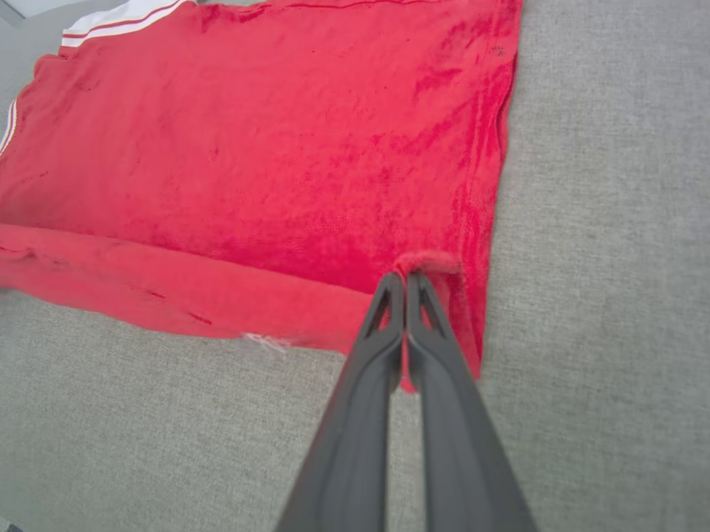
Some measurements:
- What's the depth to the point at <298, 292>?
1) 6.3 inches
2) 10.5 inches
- 1
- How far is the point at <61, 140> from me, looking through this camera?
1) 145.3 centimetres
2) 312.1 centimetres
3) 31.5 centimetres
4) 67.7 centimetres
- 3
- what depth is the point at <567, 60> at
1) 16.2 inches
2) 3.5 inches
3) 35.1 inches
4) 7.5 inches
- 4
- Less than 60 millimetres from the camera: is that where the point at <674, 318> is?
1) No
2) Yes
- 1
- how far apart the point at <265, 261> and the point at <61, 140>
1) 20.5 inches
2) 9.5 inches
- 2
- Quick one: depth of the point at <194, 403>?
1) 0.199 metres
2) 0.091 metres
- 1
